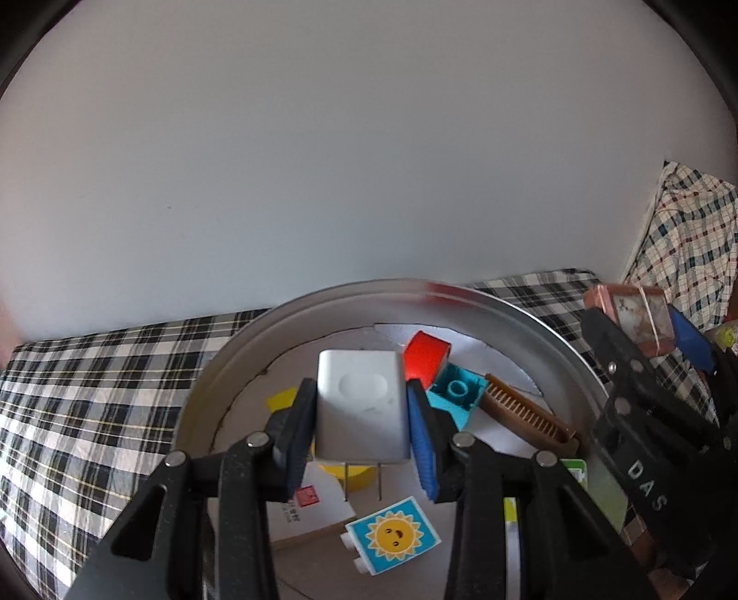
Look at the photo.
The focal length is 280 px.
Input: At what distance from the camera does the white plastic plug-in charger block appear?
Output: 0.103 m
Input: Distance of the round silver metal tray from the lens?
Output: 0.184 m
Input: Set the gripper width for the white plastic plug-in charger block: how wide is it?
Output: 0.034 m
